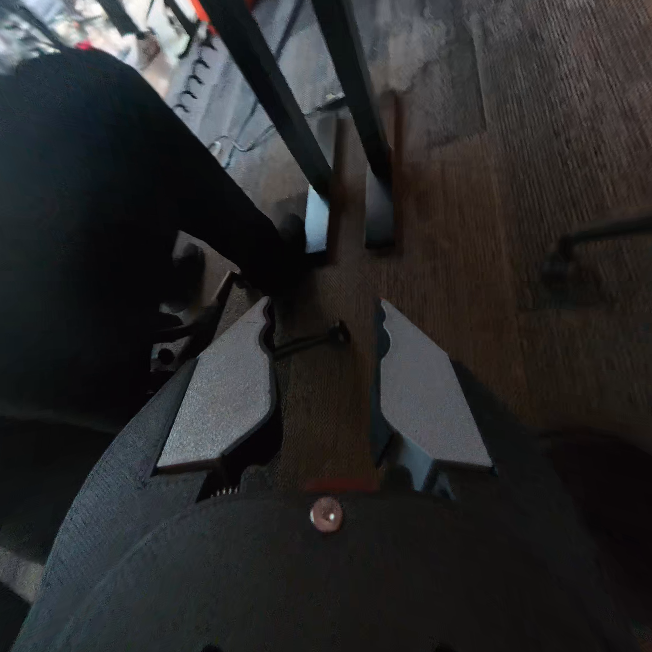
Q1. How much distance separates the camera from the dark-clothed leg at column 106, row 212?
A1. Approx. 31.0cm

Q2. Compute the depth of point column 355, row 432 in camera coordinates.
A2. Approx. 57.2cm

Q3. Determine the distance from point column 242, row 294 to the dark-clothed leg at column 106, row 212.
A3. Approx. 54.4cm

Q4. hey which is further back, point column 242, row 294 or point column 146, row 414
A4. Point column 242, row 294

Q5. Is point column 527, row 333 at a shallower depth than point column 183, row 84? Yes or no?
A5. Yes

